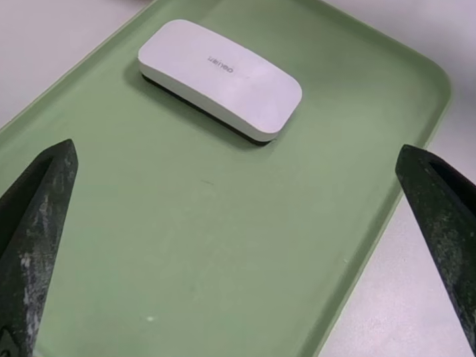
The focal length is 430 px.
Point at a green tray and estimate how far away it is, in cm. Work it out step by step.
Position in the image: (222, 229)
Edge pixels: (30, 105), (355, 281)
Apparent span = √((355 − 30)² + (281 − 105)²) = 370 px
Real span ≈ 27.2 cm
Depth = focal length × real span / apparent span = 430 × 27.2 / 370 = 31.6 cm
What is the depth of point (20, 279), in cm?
8.1
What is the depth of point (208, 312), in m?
0.277
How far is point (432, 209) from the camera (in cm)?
10.3
